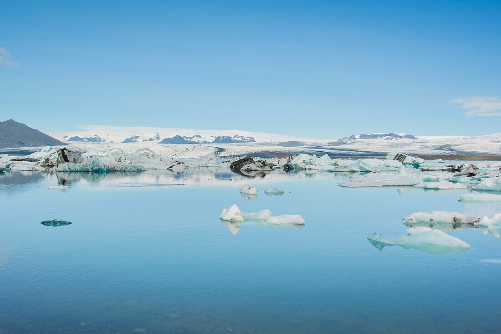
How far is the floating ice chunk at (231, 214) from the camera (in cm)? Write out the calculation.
Edge pixels: (219, 217), (242, 217)
True size ≈ 37.3 cm
Size in the image = 242 − 219 = 23 px
Focal length ≈ 420 px
Distance = focal length × true size ÷ size in the image = 420 × 37.3 ÷ 23 = 681.1 cm
